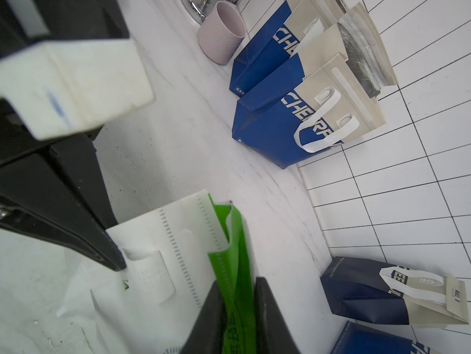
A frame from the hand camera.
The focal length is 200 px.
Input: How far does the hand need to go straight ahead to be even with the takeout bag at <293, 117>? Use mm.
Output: Still 347 mm.
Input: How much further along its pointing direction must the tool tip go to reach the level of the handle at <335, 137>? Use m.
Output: About 0.348 m along the axis.
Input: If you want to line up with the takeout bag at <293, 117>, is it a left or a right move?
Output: Right!
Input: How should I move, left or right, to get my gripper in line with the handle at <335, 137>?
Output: The handle at <335, 137>? right.
